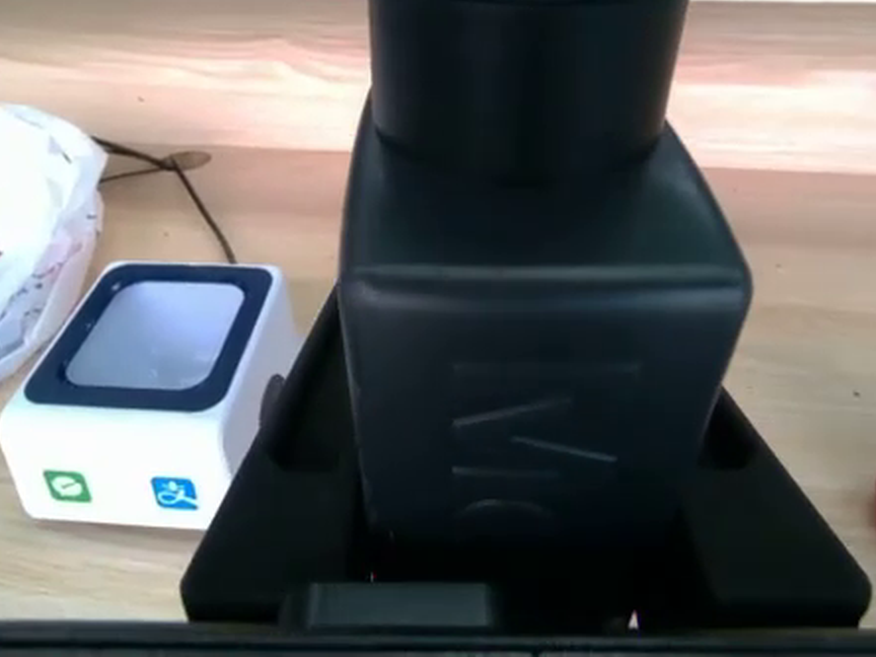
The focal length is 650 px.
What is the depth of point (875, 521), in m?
0.280
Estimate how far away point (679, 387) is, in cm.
6.1
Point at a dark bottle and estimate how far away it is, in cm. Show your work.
Location: (547, 279)
Edge pixels: (342, 246), (736, 246)
Apparent size = 736 − 342 = 394 px
True size ≈ 3.6 cm
Depth = focal length × true size ÷ apparent size = 650 × 3.6 ÷ 394 = 5.9 cm
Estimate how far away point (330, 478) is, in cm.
7.8
